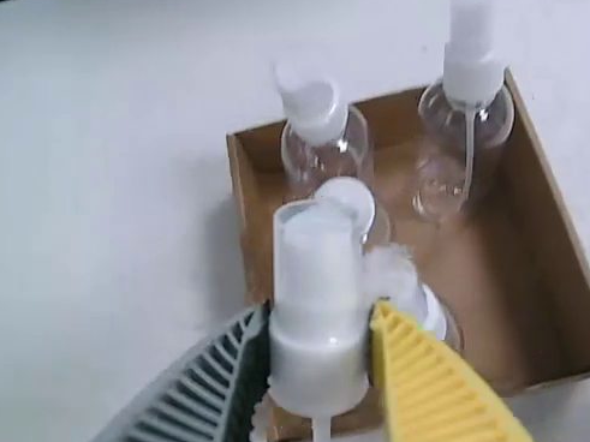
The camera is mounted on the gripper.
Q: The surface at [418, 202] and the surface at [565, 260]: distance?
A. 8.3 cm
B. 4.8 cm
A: A.
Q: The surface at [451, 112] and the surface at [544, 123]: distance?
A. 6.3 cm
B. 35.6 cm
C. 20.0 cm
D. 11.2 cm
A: D.
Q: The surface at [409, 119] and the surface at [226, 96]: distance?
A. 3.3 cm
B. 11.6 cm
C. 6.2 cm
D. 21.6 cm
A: B.
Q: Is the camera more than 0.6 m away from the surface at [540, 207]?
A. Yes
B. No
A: B.
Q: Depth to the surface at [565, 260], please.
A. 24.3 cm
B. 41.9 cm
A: A.
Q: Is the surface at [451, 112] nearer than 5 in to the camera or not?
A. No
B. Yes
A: A.
